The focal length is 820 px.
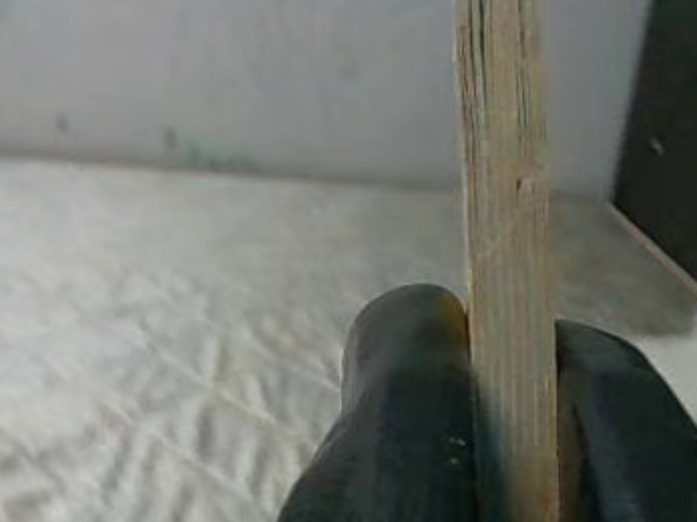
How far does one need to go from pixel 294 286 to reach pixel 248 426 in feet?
1.088

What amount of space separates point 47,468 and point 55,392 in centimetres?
12.3

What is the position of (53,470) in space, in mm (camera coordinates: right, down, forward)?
(-255, 183, 736)

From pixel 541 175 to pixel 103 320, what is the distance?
964 millimetres

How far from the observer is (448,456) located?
0.063 metres

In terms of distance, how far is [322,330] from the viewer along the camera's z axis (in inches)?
39.62

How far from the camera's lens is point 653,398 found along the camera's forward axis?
0.068 meters

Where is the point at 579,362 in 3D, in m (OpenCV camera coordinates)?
(0.022, 0.009, 0.075)

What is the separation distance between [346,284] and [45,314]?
379 mm

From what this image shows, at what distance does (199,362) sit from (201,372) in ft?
0.065

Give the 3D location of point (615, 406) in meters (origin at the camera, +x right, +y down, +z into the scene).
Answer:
(0.023, 0.012, 0.068)

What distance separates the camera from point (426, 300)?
0.089 m

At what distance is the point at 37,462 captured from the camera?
0.744 metres

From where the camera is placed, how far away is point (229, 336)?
38.33 inches

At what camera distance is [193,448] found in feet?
2.550

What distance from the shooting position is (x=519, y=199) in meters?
0.076

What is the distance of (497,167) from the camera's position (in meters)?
0.078
